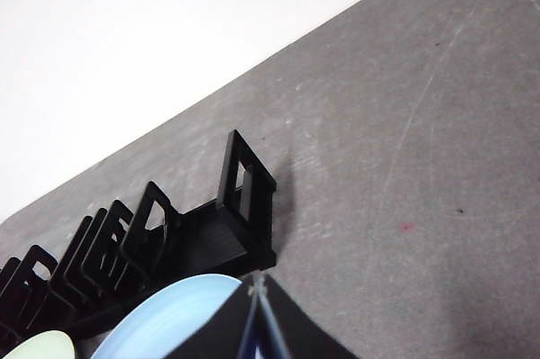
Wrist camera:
[INFO] end effector tip to the blue plate @ <171, 324> distance: 0.24m
